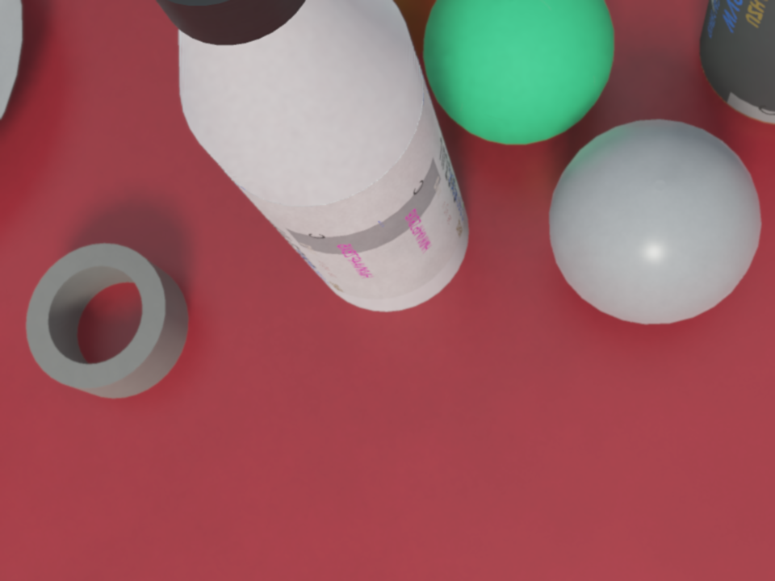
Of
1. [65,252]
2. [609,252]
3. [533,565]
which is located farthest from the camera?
[65,252]

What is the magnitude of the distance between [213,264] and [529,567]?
140 mm

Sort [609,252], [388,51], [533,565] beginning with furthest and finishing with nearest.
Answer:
[533,565] > [609,252] > [388,51]

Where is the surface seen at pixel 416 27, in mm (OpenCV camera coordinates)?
(10, -86, 318)

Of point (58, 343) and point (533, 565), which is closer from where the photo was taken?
point (533, 565)

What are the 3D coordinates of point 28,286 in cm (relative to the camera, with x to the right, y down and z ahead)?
(-12.4, -0.2, 33.6)

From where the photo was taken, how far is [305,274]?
31.8cm

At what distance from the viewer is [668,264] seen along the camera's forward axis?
24.6 centimetres

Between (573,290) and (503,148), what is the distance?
0.173ft

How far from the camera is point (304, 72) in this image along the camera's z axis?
0.183 meters

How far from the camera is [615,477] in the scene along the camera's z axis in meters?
0.283

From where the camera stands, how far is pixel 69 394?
32.2cm

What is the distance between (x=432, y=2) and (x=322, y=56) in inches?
6.07

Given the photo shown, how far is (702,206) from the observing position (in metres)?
0.244

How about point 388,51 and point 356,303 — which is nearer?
point 388,51

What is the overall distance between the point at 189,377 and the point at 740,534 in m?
0.173

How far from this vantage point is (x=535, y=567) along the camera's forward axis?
0.280 meters

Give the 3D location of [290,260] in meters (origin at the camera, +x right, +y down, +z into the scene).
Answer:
(-0.032, -0.010, 0.320)

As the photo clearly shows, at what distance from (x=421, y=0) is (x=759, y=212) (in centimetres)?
12.6

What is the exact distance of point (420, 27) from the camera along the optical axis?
12.60 inches

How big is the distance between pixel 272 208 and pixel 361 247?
0.031m

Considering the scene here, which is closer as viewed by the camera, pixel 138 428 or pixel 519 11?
pixel 519 11

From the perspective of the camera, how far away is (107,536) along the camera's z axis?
0.307 m
